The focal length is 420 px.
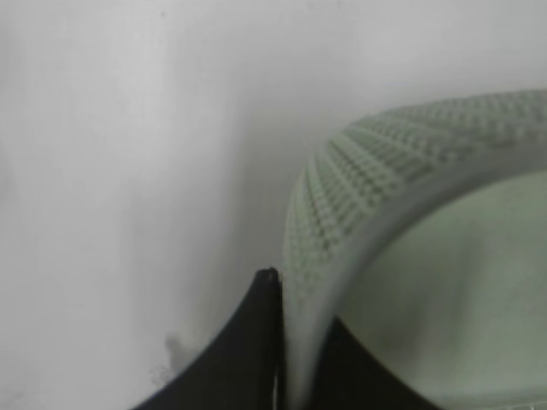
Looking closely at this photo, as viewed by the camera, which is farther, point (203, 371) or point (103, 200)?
point (103, 200)

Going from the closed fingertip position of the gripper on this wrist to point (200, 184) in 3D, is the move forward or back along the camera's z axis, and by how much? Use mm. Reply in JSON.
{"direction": "forward", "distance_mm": 75}

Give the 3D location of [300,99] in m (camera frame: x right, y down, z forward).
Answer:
(0.012, -0.042, 0.191)

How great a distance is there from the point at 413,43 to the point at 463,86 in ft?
0.105

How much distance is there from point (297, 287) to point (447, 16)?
0.491 ft

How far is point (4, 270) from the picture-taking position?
19.6 cm

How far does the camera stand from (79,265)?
0.655 feet

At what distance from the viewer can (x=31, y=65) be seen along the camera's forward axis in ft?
0.569

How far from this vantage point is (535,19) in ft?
0.632

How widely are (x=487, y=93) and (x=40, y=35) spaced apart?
19.7 centimetres

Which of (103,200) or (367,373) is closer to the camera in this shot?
(367,373)

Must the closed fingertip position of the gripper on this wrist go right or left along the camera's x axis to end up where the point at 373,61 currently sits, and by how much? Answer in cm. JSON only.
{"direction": "right", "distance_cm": 4.3}

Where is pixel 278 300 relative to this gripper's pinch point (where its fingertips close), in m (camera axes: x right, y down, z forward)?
(-0.001, -0.005, -0.019)

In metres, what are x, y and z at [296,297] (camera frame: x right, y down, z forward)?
(0.005, 0.025, 0.099)

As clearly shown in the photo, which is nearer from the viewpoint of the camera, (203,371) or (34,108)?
(203,371)

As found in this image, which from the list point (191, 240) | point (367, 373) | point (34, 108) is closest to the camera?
point (367, 373)

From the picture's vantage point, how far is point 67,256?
0.198m

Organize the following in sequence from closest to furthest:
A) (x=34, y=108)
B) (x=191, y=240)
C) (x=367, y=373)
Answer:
(x=367, y=373)
(x=34, y=108)
(x=191, y=240)

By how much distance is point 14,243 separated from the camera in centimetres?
19.3

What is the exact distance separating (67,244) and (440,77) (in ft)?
0.620

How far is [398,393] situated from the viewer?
0.213 feet

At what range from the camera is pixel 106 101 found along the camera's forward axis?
0.593 ft

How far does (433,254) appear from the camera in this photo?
0.494 feet

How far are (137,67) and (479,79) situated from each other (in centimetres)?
15.4

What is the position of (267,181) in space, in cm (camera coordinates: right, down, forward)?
(-0.3, -0.5, 19.9)

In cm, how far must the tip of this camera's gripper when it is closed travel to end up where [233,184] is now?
8.7

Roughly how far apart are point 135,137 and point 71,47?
0.142ft
